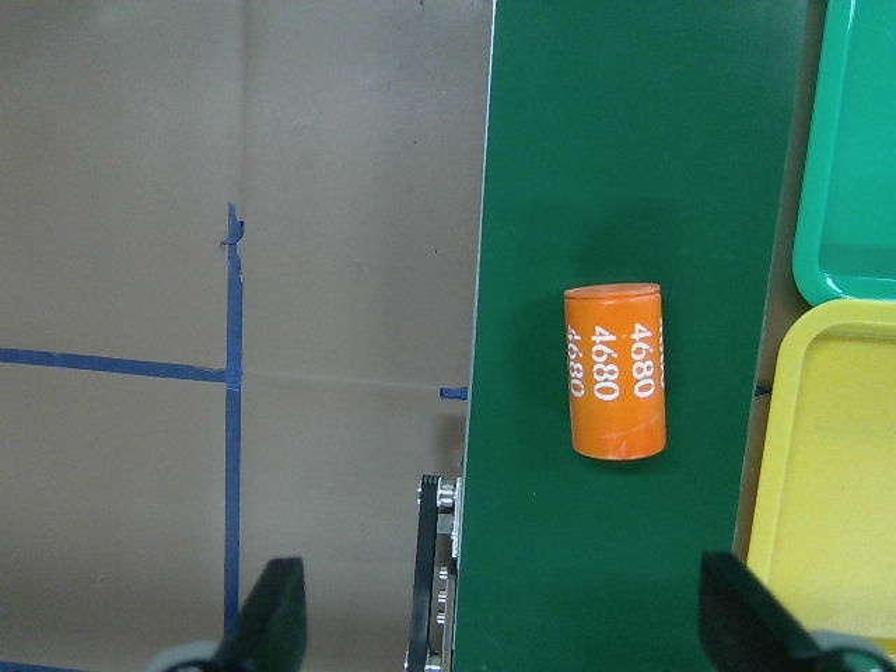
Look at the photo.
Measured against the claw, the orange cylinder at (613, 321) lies right.
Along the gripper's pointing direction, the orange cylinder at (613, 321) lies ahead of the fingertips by 6.1 in.
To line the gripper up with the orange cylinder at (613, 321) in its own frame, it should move 2.6 in right and 2.0 in up.
